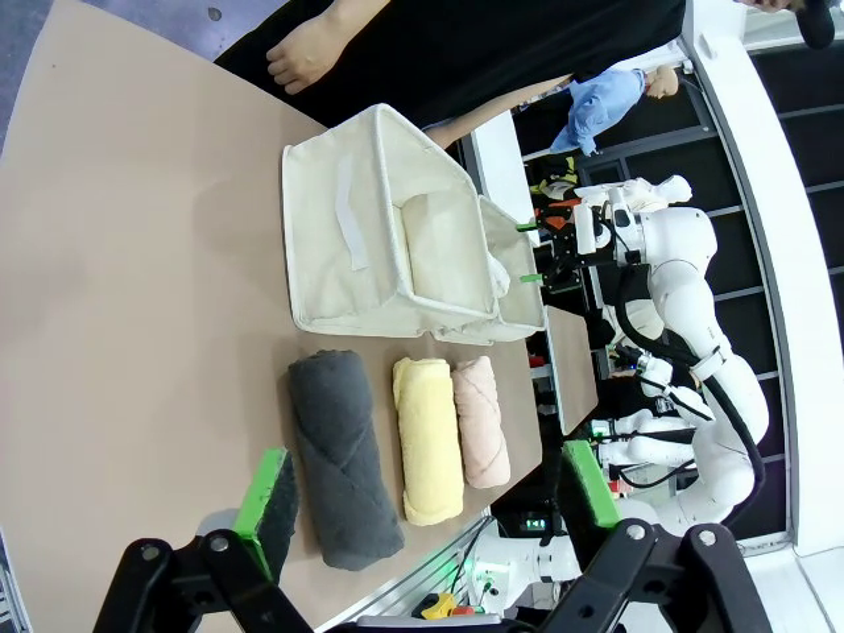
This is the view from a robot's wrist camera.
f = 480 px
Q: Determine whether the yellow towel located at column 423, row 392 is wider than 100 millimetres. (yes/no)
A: No
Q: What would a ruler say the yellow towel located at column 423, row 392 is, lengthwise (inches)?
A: 8.2 inches
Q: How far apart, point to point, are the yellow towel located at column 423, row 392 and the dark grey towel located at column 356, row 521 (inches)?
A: 8.6 inches
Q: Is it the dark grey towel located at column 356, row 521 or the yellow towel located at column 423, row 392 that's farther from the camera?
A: The yellow towel
